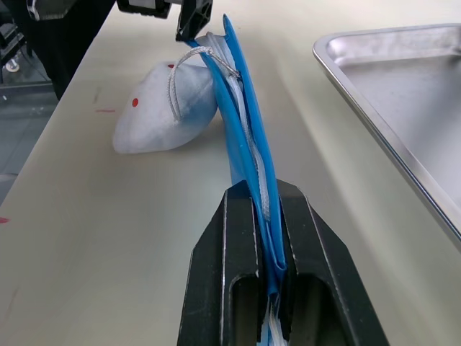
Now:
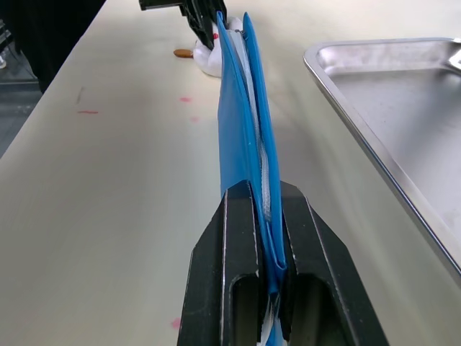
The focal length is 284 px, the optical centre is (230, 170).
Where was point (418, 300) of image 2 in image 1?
[433, 283]
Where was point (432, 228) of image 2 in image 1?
[446, 213]
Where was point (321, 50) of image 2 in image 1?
[331, 41]
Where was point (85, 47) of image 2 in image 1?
[99, 48]
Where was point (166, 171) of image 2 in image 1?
[184, 166]
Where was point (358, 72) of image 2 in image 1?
[368, 62]
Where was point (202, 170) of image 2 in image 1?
[217, 163]
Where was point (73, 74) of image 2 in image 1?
[89, 75]
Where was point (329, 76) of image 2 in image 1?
[339, 66]
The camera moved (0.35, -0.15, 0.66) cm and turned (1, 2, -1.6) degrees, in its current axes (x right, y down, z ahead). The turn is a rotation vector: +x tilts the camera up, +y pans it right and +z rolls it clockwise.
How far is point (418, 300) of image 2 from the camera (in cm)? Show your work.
Same point in image 1: (433, 283)
Lens distortion: small
Corrected for the turn = (433, 283) rotated by (-1, -2, 1.6) degrees = (417, 291)
Parallax in y = 291 - 300 = -9 px, too small to triangulate
Depth ~ 13.8 cm
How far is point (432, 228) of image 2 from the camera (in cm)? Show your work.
Same point in image 1: (446, 213)
Lens distortion: small
Corrected for the turn = (446, 213) rotated by (-1, -2, 1.6) degrees = (430, 223)
Parallax in y = 223 - 228 = -5 px, too small to triangulate
Depth ~ 14.0 cm
